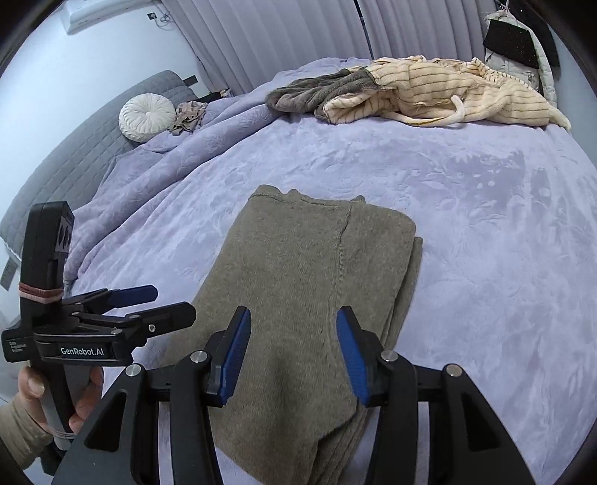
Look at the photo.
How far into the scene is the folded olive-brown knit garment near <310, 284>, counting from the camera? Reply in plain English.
About 8.1 inches from the camera.
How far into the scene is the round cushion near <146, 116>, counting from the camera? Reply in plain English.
About 37.5 inches from the camera.
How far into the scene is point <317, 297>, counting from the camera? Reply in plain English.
About 7.7 inches from the camera.
